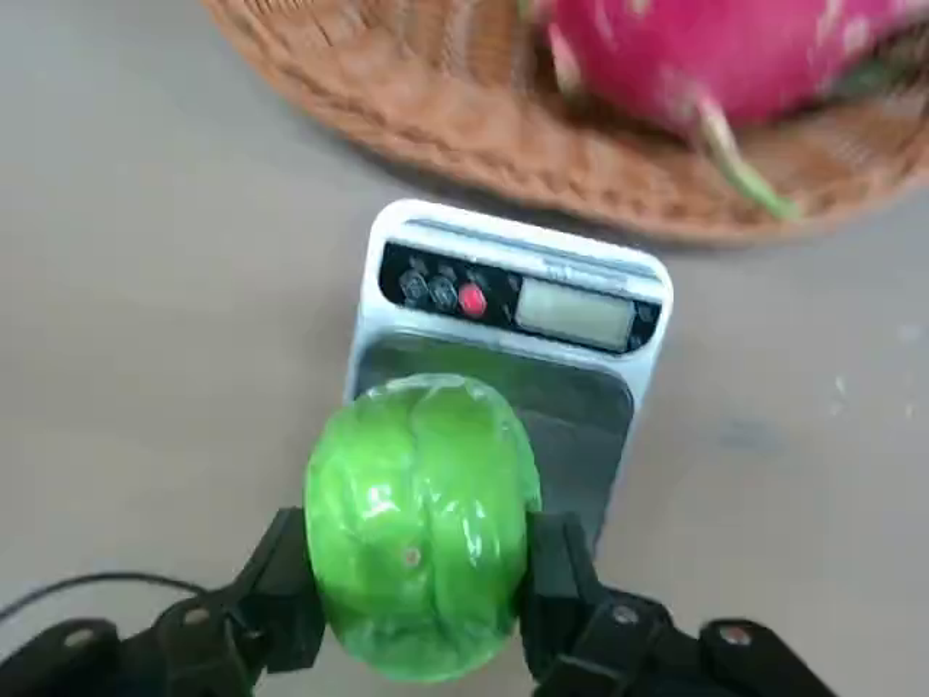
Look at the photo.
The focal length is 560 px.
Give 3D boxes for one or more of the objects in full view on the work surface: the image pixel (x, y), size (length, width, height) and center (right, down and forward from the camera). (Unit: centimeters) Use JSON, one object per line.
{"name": "digital kitchen scale", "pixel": [569, 330], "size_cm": [14.7, 13.9, 2.5], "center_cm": [1.7, 0.7, 28.6]}

